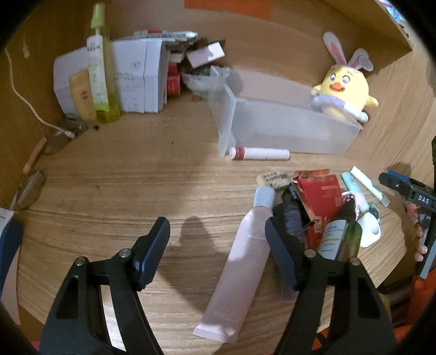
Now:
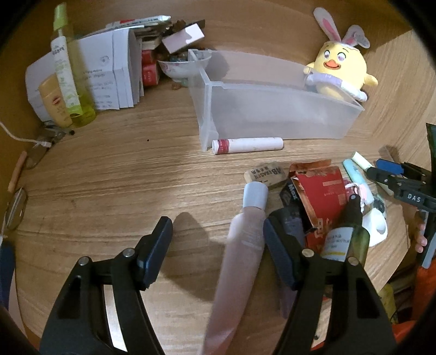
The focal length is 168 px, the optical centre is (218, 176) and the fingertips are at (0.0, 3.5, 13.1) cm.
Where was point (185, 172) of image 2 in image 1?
[205, 171]
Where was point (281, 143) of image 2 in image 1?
[288, 155]
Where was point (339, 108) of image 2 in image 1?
[340, 127]
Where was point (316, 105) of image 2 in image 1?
[320, 124]
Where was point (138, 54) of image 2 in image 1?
[165, 65]
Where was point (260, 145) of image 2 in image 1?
[271, 154]
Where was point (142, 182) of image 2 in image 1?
[167, 176]
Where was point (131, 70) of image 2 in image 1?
[160, 78]
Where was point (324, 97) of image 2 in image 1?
[327, 117]
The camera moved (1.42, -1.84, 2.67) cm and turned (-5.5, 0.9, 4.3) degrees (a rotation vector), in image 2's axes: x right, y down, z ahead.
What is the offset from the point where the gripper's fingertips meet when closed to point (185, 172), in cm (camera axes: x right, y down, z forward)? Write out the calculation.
Same point in image 1: (205, 171)
Lens distortion: too large to triangulate
Estimated depth ≈ 16.3 cm
Right of the camera = (x - centre x) * depth / focal length = (185 - 218) * 16.3 / 168 = -3.2 cm
Down from the camera = (y - centre y) * depth / focal length = (172 - 176) * 16.3 / 168 = -0.4 cm
Offset = (right, down, depth) - fingertips = (-3.2, -0.4, 16.3) - (0.0, 3.5, 13.1) = (-3.2, -3.9, 3.2) cm
Between the fingers? no
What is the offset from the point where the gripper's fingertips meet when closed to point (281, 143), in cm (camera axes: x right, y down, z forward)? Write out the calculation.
Same point in image 1: (288, 155)
Lens distortion: small
Corrected for the turn = (288, 155) rotated by (5.5, -0.9, -4.3) degrees = (284, 133)
Shift in y = 133 - 143 = -10 px
Pixels from centre = 133 - 176 = -43 px
Depth = (focal length * move down - pixels from centre * move ahead) / shift = (168 * (-1.84) - (-43) * 2.67) / (-10) = (-309.12 - (-114.81)) / (-10) = -194.31 / (-10) = 19.4 cm
Right of the camera ≈ 7.7 cm
Down from the camera ≈ -4.1 cm
Offset = (right, down, depth) - fingertips = (7.7, -4.1, 19.4) - (0.0, 3.5, 13.1) = (7.7, -7.6, 6.3) cm
Between the fingers? no
